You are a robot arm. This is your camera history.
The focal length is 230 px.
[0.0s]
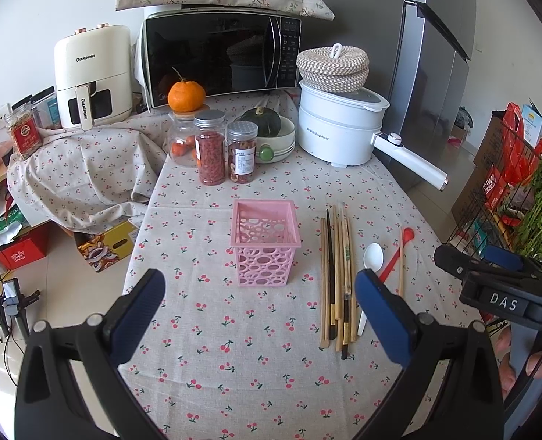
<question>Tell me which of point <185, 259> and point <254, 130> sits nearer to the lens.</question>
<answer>Between point <185, 259> and point <254, 130>, the lens is nearest to point <185, 259>.</answer>
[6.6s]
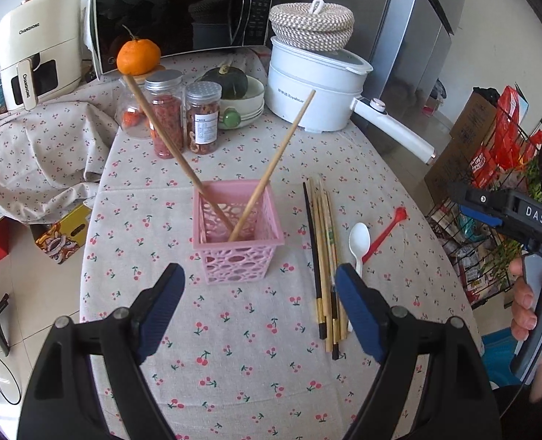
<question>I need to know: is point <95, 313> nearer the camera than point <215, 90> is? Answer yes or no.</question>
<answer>Yes.</answer>
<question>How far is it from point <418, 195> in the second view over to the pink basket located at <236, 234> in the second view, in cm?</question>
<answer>Point <418, 195> in the second view and the pink basket located at <236, 234> in the second view sit about 106.9 cm from each other.</answer>
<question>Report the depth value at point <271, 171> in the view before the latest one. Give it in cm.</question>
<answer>The z-distance from the camera to point <271, 171> in the view before the latest one is 50.3 cm.</answer>
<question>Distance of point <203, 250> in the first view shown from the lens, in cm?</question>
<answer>Point <203, 250> in the first view shown lies at roughly 34.4 cm from the camera.</answer>
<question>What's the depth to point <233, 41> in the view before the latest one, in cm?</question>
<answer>The scene depth at point <233, 41> in the view before the latest one is 44.5 cm.</answer>
